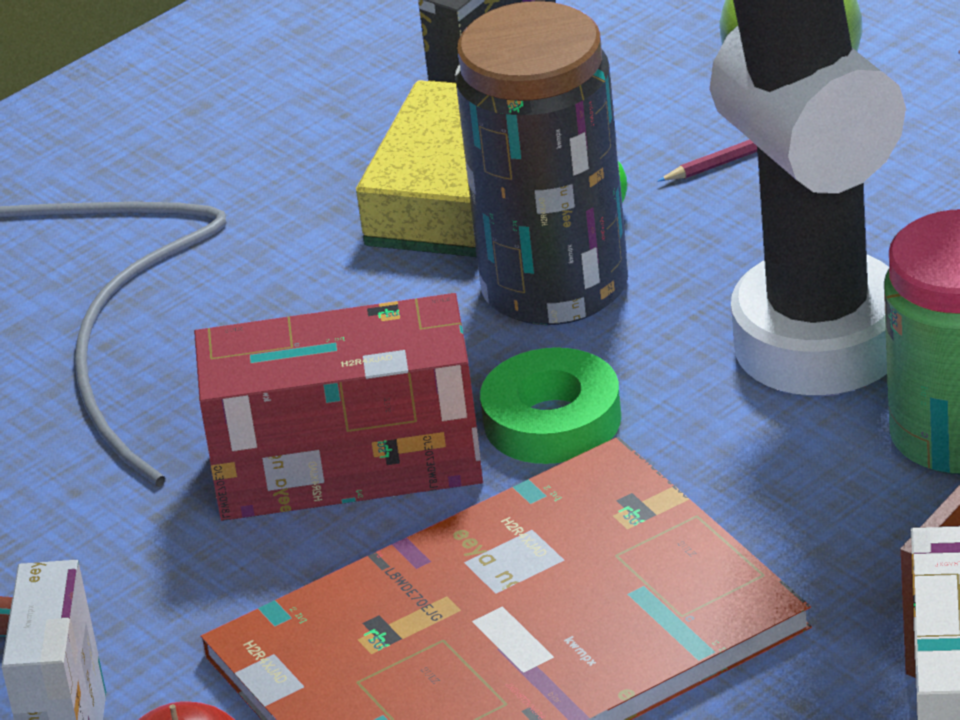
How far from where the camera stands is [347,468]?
1811 mm

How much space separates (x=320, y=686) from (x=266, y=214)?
0.398 metres

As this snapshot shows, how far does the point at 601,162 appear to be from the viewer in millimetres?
1872

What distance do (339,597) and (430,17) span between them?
427 mm

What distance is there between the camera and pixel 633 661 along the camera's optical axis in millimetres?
1694

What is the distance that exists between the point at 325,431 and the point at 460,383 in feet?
0.227

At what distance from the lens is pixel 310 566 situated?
179.0cm

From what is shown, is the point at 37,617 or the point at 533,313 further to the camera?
the point at 533,313

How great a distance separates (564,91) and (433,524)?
22.2 cm

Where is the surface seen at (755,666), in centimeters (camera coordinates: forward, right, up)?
(170.3, 12.5, -13.9)

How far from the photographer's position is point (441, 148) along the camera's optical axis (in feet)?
6.537

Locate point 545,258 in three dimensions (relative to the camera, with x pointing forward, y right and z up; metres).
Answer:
(1.890, 0.033, 0.051)

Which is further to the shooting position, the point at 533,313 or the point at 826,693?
the point at 533,313

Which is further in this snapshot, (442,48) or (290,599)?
(442,48)

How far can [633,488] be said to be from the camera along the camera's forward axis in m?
1.791

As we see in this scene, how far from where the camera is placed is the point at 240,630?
1.737 metres

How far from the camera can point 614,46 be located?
2125 mm
